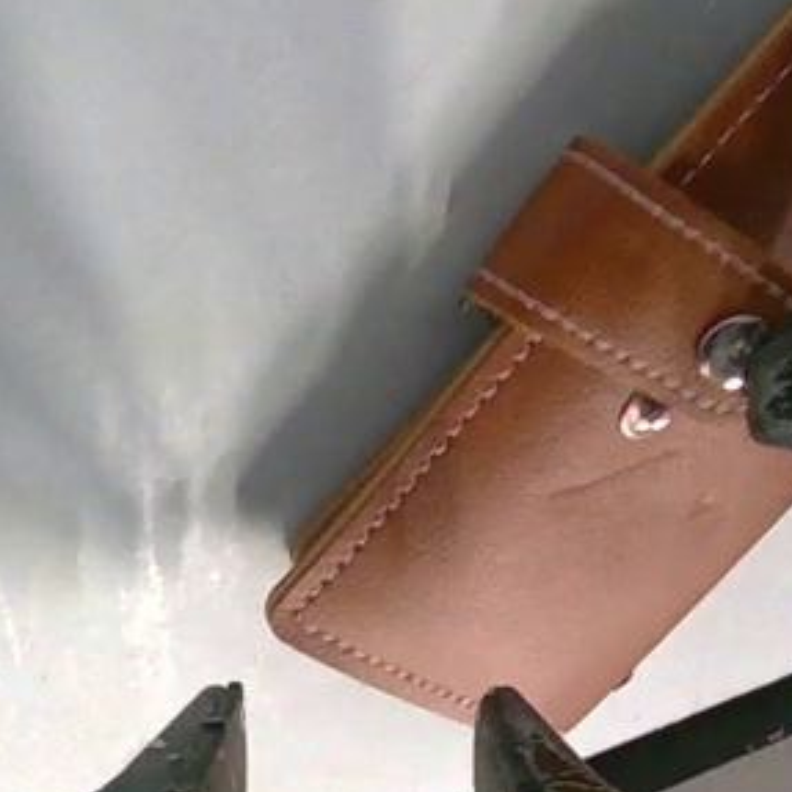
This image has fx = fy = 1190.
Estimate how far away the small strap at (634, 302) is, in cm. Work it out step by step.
Physical size ~ 2.1 cm
Edge pixels: (594, 365), (698, 205)
Apparent size = sqrt((698 - 594)**2 + (365 - 205)**2) = 191 px
Depth = focal length * physical size / apparent size = 1190 * 2.1 / 191 = 13.1 cm
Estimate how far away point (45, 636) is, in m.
0.150
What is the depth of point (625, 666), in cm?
19.7
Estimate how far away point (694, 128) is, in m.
0.137
